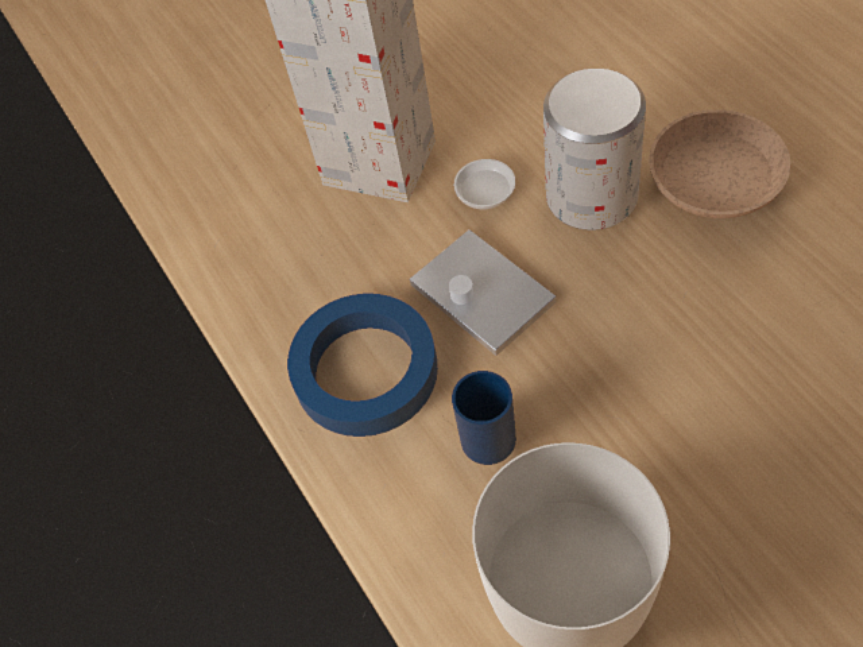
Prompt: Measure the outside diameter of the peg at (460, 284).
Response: 0.018 m

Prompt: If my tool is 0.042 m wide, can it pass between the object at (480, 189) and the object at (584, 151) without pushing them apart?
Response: No

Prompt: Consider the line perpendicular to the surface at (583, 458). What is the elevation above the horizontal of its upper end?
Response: 1°

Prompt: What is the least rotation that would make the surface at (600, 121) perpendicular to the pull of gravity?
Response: 0°

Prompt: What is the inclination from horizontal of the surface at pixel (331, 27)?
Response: 90°

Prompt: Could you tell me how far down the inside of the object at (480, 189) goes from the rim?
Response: 0.008 m

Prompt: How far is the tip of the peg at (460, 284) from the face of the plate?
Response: 0.014 m

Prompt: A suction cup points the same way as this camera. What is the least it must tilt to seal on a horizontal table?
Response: 33°

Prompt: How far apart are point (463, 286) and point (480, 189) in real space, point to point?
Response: 0.113 m

